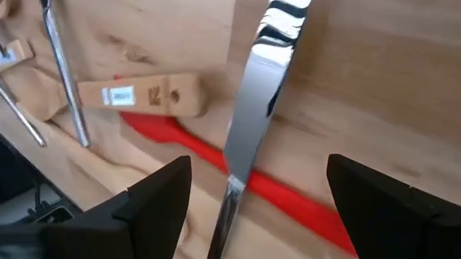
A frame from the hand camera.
Operator: Someone wants to drag the labelled wooden handle at [144, 95] to the silver knife at [250, 112]. Do they drag it right or left in the picture?
Robot: right
Operator: For the red spatula at [290, 200] to reach the location of the silver knife at [250, 112], what distances along the camera's left/right, up/down and forward/back are needed? Round it.
Robot: 2 centimetres to the left, 5 centimetres up, 2 centimetres back
Operator: To get to the labelled wooden handle at [144, 95], what vertical direction in the photo does the red spatula at [290, 200] need to move in?
Robot: up
